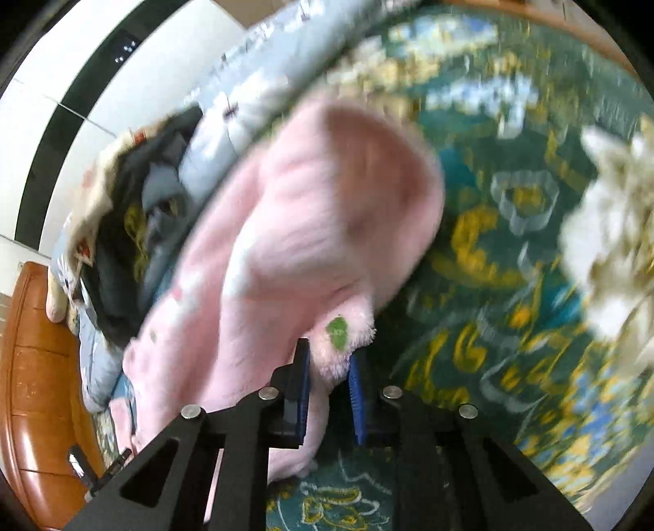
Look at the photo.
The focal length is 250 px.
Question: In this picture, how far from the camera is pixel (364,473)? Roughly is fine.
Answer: Roughly 139 mm

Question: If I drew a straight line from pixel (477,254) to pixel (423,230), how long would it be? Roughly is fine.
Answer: Roughly 43 mm

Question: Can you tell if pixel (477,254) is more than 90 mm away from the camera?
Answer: Yes

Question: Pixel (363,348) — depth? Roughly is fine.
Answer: Roughly 110 mm

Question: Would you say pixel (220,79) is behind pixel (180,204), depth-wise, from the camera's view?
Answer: Yes

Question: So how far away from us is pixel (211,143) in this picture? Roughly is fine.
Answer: Roughly 327 mm

